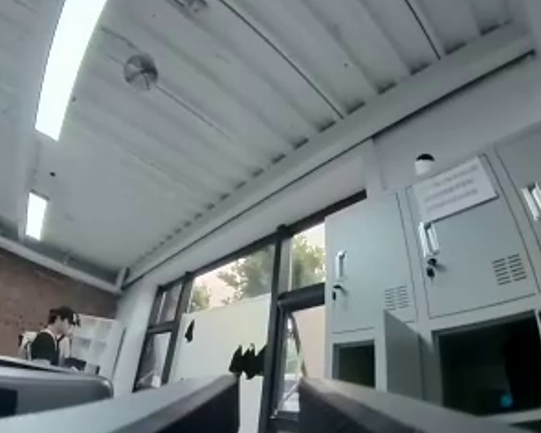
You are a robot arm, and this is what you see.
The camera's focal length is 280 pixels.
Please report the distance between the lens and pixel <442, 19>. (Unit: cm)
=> Maybe 124.3cm.
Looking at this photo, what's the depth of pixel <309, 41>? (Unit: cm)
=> Approximately 146.0cm.
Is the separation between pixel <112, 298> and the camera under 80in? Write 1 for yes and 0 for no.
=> 0
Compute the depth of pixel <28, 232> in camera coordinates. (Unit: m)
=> 2.736m from the camera.
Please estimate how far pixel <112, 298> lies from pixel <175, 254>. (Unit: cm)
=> Straight line: 183.0cm.
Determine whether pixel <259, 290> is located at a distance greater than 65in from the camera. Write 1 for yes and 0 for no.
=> 1
